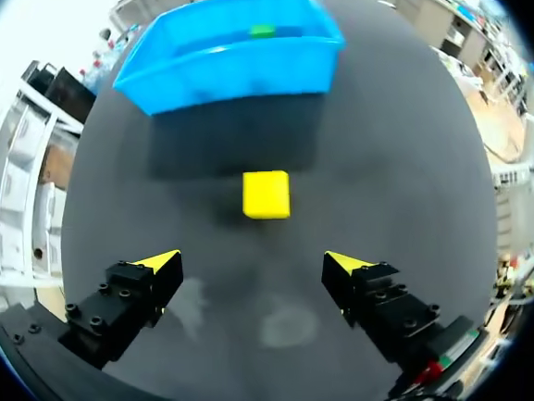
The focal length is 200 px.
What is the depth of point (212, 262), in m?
0.157
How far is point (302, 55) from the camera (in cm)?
13.5
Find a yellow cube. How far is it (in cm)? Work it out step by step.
Location: (267, 193)
Opposite edges: (242, 194), (290, 194)
Span in pixels = 290 - 242 = 48 px
True span ≈ 3.3 cm
Depth = focal length × true span / span in pixels = 200 × 3.3 / 48 = 13.8 cm
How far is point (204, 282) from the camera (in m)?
0.153
